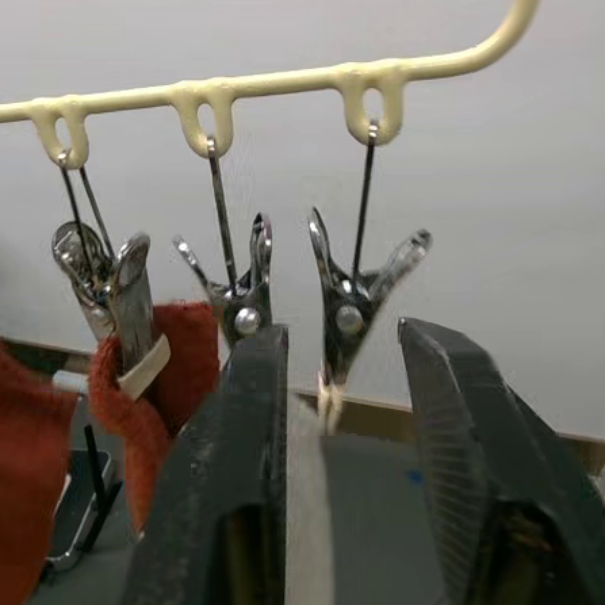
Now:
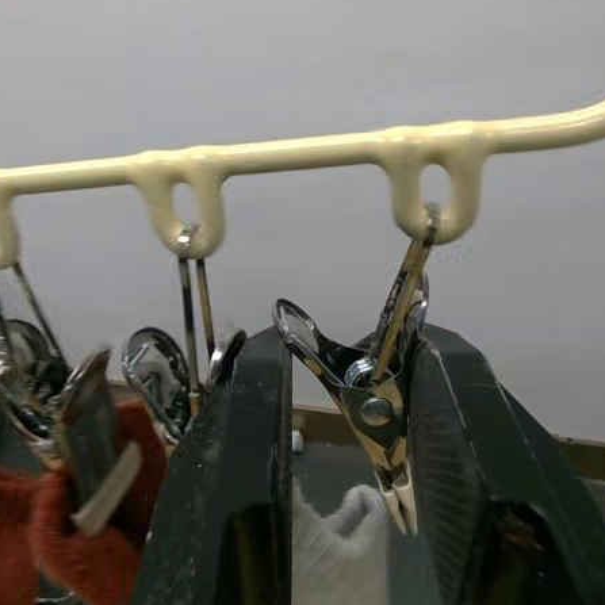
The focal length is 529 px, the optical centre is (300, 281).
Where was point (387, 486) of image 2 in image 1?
[333, 381]
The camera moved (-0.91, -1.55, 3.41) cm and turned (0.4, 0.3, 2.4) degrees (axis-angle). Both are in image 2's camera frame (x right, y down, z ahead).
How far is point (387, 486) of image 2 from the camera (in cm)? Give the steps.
In image 1: (333, 381)
Lens distortion: small
With the camera's turn undone = (333, 381) rotated by (-0.4, -0.3, -2.4) degrees = (335, 383)
Disparity in y = 383 - 486 = -103 px
Pixels from centre = 383 - 281 = 102 px
Depth = (focal length * move down - pixels from centre * move ahead) / disparity = (529 * (-1.55) - 102 * 3.41) / (-103) = (-819.95 - 347.82) / (-103) = -1167.77 / (-103) = 11.3 cm
